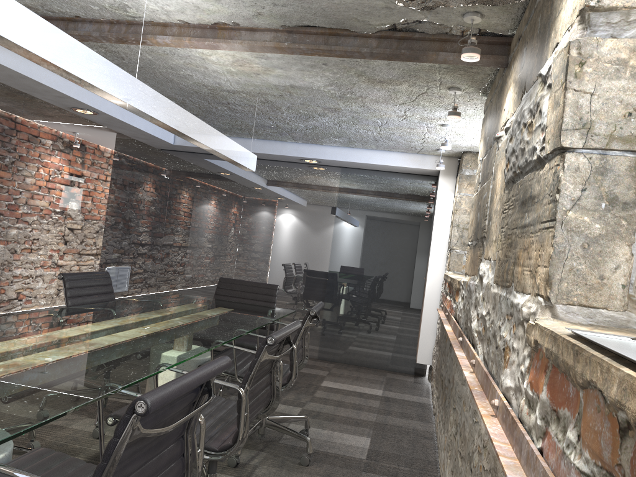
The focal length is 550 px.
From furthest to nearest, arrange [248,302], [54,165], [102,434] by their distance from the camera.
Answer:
[54,165] > [248,302] > [102,434]

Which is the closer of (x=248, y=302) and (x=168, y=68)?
(x=168, y=68)

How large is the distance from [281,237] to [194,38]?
3.35 m

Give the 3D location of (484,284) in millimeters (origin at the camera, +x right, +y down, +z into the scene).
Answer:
(655, 183, 2173)

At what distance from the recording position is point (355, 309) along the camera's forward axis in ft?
18.5

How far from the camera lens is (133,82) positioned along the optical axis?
85.5 inches

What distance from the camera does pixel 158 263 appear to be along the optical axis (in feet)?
19.9

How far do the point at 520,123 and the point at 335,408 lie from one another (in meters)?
2.83

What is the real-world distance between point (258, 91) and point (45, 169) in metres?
2.59

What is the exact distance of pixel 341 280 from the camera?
568 centimetres

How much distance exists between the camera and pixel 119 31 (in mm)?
2738

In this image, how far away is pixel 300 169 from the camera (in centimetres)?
583

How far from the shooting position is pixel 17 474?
1045mm

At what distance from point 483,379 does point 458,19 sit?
143 cm

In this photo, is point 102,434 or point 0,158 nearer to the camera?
point 102,434

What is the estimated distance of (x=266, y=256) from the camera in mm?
5858

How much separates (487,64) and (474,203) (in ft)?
2.62

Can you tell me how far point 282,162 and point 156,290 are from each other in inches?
78.1

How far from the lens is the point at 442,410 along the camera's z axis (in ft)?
11.2

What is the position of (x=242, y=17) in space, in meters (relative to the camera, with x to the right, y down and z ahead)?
(-0.34, -1.00, 2.49)

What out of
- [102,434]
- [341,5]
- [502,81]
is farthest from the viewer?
[502,81]

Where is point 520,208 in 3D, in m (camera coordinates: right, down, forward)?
(0.60, -0.09, 1.62)
